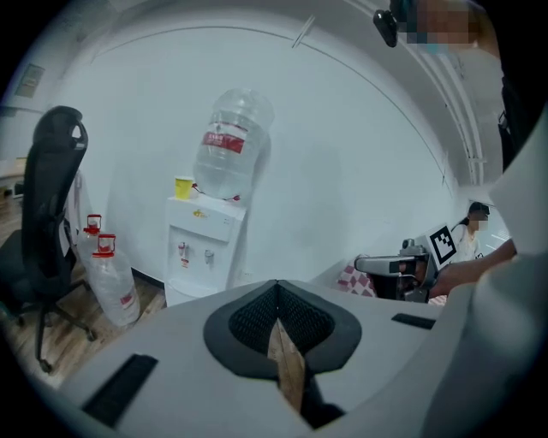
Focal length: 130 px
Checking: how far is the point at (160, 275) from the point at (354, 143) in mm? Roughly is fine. Approximately 1693 millimetres
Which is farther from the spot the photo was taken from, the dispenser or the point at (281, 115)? The point at (281, 115)
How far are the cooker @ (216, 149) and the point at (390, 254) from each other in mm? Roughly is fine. There isn't a cooker in this view.
